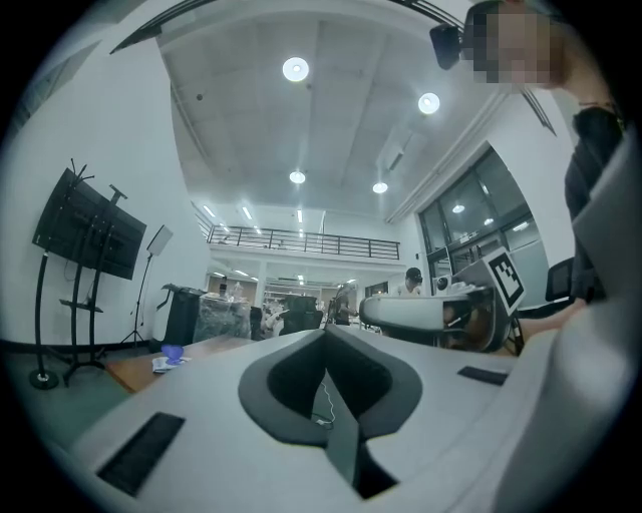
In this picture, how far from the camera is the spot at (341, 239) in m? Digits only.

5.93

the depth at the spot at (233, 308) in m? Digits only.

1.54

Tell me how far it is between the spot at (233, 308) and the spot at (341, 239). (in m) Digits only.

4.87

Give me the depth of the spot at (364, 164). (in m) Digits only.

4.88

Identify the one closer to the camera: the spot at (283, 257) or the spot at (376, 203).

spot at (283, 257)

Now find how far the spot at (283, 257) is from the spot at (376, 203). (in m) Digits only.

4.55

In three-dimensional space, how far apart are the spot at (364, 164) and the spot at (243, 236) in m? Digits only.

5.24

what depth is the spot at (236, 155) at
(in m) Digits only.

4.69

